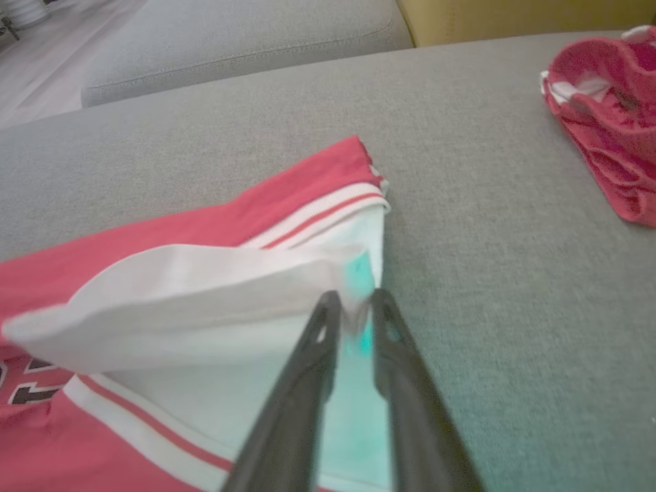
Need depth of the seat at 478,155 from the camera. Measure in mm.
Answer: 213
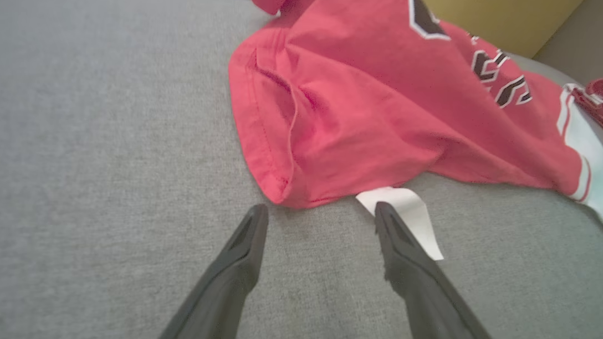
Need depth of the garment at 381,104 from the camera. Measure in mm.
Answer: 176
